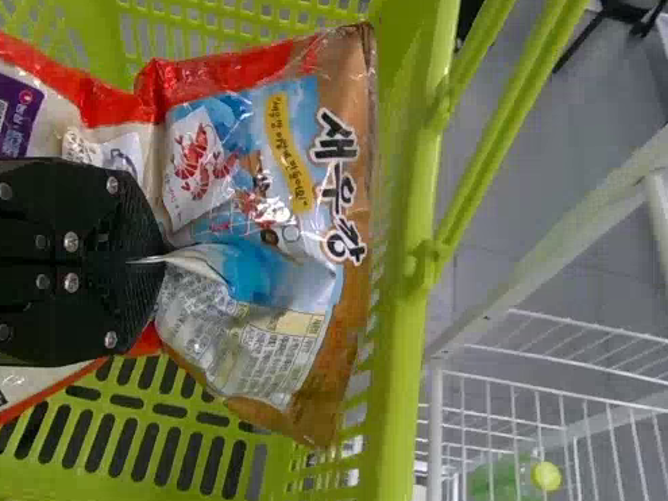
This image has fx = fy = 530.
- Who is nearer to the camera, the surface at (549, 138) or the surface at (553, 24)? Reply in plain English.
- The surface at (553, 24), it seems.
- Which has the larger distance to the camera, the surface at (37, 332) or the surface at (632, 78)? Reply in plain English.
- The surface at (632, 78) lies farther out.
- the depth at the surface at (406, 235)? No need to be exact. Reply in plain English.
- Roughly 19 centimeters from the viewpoint.
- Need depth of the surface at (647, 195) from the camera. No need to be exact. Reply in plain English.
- It's roughly 24 centimeters from the lens.
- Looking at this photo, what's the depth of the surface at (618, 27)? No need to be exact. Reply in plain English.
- The depth is 192 centimeters.
